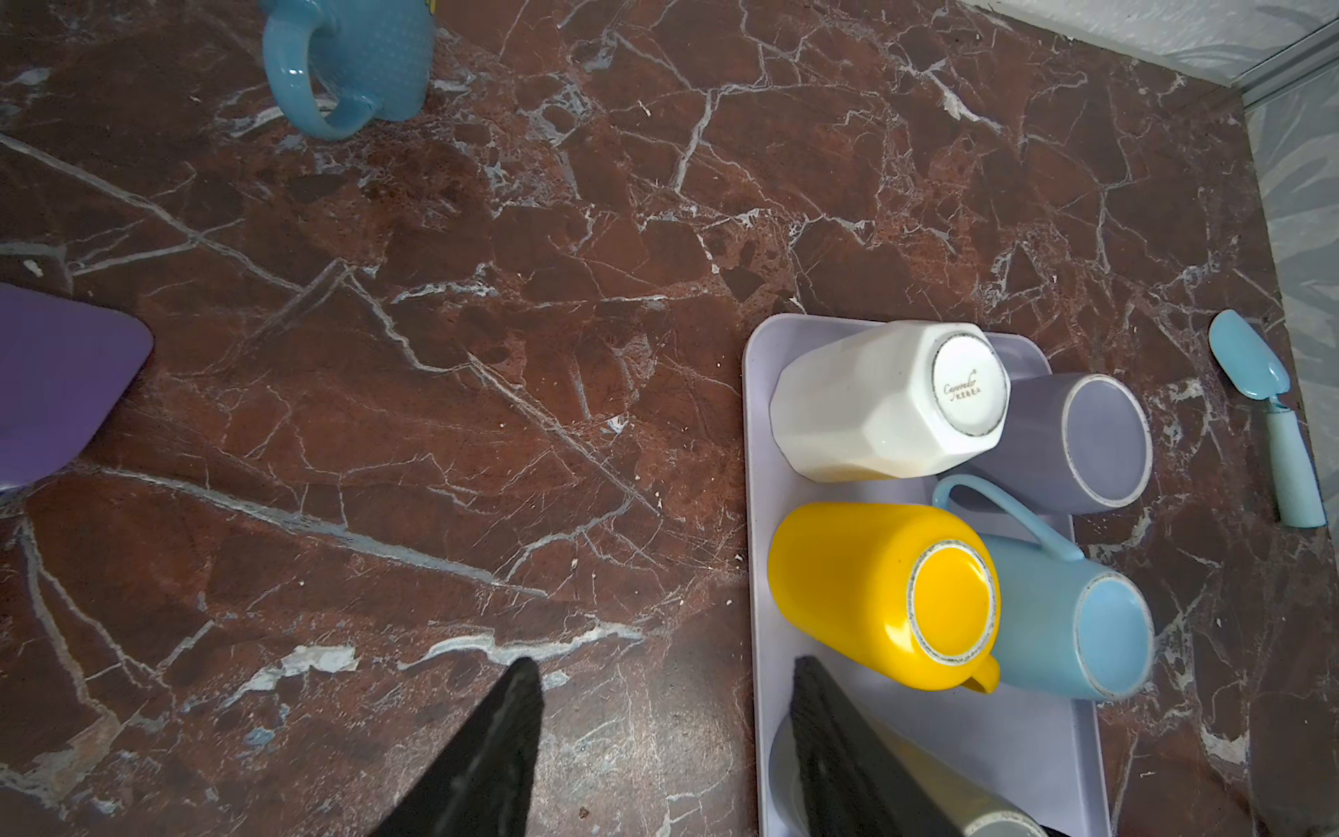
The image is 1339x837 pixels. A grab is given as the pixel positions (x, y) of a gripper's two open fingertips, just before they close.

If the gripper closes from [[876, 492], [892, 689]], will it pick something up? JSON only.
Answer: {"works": true}

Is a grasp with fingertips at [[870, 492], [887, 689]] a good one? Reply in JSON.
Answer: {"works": true}

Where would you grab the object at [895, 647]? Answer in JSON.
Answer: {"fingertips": [[883, 687], [907, 495]]}

